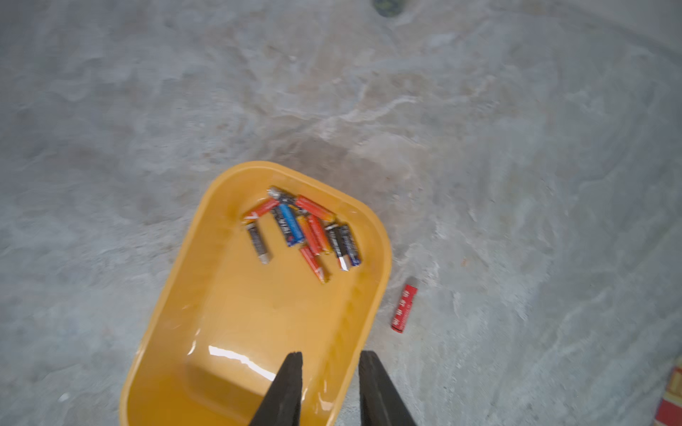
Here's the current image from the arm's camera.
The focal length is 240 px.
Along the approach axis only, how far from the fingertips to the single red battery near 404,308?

0.130 m.

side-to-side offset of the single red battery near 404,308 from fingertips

0.078 m to the right.

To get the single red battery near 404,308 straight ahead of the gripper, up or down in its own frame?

Down.

